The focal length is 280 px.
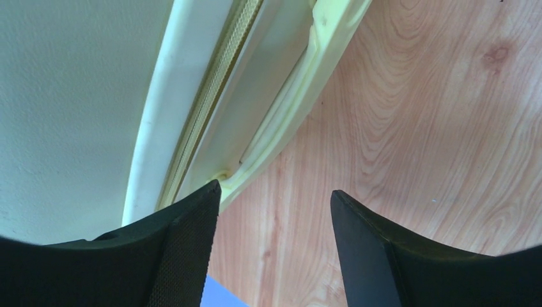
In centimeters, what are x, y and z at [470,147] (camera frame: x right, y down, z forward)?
(11.8, -0.5, 16.5)

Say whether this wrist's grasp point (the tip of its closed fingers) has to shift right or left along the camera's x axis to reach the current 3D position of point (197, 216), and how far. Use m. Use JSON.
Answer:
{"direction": "left", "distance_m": 0.033}

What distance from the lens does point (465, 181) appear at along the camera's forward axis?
0.173 m

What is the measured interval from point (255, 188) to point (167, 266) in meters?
0.210

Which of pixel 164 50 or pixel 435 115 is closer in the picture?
pixel 164 50

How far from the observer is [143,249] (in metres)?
0.070

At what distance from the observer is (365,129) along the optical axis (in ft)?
0.665

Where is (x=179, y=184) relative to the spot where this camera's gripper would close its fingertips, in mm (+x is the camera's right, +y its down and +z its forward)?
(-53, -3, 4)

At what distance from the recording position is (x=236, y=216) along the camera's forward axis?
13.10 inches

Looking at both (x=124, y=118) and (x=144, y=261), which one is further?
(x=124, y=118)

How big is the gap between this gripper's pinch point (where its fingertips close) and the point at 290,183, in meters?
0.116

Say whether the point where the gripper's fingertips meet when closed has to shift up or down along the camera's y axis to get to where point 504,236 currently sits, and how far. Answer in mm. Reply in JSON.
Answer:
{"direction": "down", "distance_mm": 31}

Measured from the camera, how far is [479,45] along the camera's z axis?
5.84 inches

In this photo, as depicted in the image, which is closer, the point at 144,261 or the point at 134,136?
the point at 144,261

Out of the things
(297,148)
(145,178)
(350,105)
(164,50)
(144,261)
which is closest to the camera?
(144,261)

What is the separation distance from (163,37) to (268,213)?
23.2cm

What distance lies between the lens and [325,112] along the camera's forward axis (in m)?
0.218

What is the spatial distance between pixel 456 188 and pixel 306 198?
12.1 cm

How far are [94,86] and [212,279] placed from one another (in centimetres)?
39.3

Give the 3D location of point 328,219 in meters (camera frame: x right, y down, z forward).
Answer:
(0.047, 0.057, 0.249)

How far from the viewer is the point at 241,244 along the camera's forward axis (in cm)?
34.5

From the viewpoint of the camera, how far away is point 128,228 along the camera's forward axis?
0.087 metres

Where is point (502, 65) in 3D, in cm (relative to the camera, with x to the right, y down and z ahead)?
(12.1, -4.8, 14.5)

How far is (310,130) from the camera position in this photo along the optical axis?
231mm

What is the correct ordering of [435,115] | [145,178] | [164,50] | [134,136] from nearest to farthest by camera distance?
[164,50] < [134,136] < [145,178] < [435,115]

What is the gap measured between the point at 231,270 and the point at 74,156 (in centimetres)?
31.8

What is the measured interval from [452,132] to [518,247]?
8.1 cm
